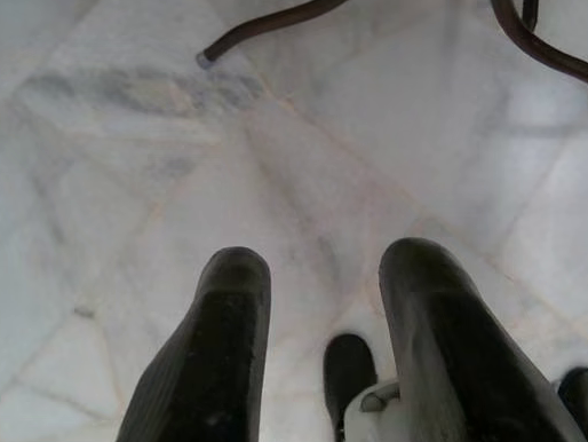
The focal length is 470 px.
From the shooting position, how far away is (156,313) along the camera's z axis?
688 mm

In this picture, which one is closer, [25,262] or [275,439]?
[275,439]

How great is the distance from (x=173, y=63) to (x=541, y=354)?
0.69 metres

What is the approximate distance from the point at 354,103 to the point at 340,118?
3.1 cm

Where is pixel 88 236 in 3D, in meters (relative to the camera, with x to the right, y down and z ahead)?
(-0.311, 0.023, 0.718)

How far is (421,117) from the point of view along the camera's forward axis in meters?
0.70

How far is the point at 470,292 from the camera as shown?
3.16 inches

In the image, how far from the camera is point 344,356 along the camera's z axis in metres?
0.63

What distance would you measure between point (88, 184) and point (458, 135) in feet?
1.85

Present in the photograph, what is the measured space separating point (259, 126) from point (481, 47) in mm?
353

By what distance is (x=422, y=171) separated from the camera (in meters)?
0.69

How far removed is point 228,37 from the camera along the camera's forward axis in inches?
26.85

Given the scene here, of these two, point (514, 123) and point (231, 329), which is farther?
point (514, 123)

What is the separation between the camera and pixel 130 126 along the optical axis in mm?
745

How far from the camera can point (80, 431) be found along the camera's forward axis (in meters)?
0.67

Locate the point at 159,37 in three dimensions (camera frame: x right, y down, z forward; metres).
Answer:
(-0.216, -0.296, 0.771)

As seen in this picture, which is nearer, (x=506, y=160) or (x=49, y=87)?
(x=506, y=160)

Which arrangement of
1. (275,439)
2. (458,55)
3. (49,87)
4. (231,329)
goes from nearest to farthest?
(231,329) < (275,439) < (458,55) < (49,87)

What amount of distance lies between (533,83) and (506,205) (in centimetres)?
18.9

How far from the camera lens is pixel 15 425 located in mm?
681

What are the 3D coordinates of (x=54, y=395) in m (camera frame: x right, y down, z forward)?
(-0.349, 0.254, 0.682)

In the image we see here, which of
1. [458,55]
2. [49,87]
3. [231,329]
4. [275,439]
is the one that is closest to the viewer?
[231,329]

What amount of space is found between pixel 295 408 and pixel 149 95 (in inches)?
20.57
